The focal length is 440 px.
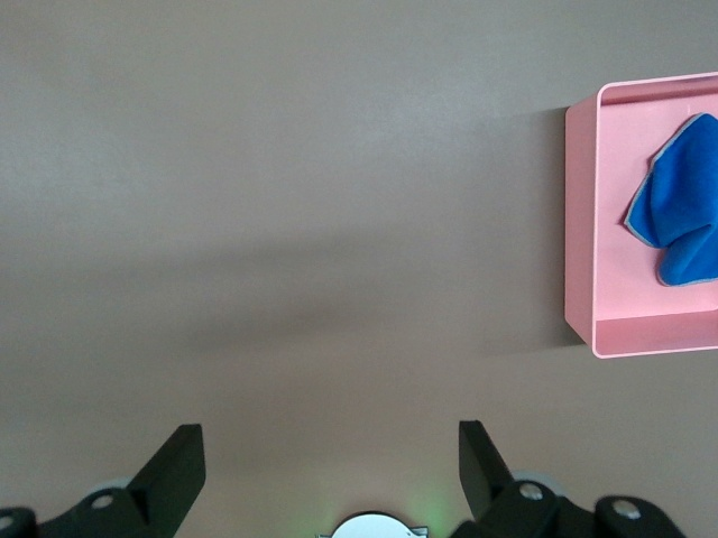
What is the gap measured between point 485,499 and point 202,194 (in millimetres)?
574

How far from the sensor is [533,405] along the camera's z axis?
2.179 feet

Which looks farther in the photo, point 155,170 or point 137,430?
point 137,430

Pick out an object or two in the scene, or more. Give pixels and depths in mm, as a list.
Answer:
- cloth (682, 219): 546 mm
- pink bin (581, 224): 545 mm

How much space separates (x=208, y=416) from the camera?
68.2 centimetres

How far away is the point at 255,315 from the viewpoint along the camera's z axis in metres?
0.64

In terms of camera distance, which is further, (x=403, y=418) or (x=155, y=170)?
(x=403, y=418)

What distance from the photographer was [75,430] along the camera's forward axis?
0.69 meters

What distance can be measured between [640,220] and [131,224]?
0.71m

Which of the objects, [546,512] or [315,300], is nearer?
[546,512]

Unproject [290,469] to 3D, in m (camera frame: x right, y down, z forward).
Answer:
(-0.116, 0.322, 0.701)

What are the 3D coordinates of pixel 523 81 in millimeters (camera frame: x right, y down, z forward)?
(211, -247, 562)

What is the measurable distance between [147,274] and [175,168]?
6.31 inches

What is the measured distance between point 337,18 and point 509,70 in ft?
0.76

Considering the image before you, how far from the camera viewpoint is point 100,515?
0.323ft

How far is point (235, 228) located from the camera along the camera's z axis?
61.3 centimetres

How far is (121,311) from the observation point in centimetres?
64.6

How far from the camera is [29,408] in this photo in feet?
2.25
